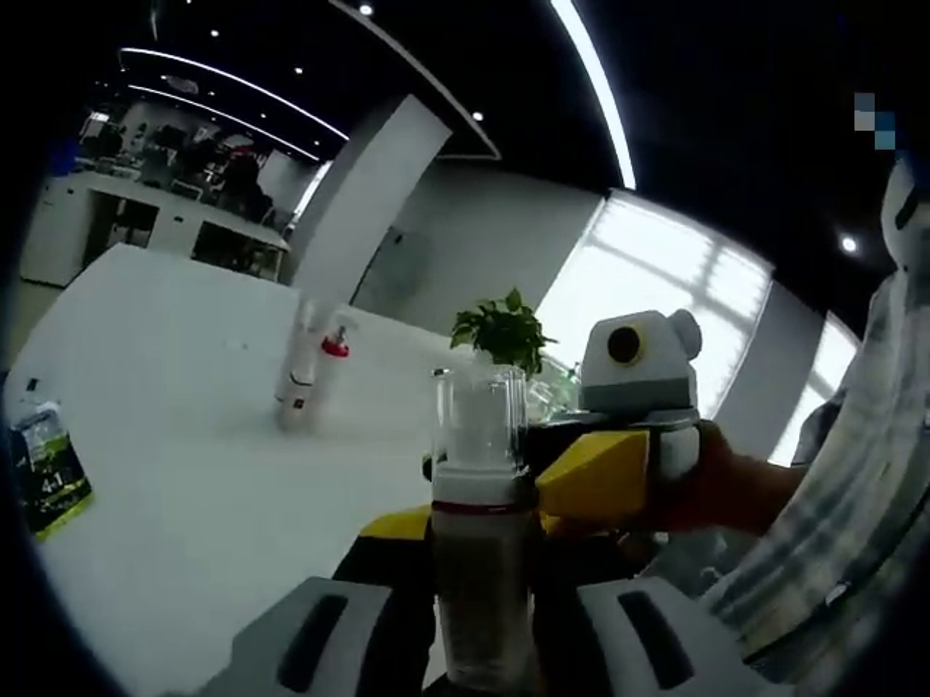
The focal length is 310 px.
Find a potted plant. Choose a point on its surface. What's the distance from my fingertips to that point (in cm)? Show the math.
Where the fingertips would meet: at (472, 485), depth ≈ 12.4 cm
Potted plant: at (502, 330), depth ≈ 110.6 cm
Ahead = object depth - fingertip depth = 110.6 - 12.4 = 98.2 cm
Right of the fingertips ≈ 8.6 cm
Down from the fingertips ≈ -18.5 cm
Straight-line distance = √(ahead² + right² + down²) = √(98.2² + 8.6² + (-18.5)²) = 100.3 cm
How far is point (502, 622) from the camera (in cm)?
7.7
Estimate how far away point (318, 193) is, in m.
2.291
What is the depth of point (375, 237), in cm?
264.3
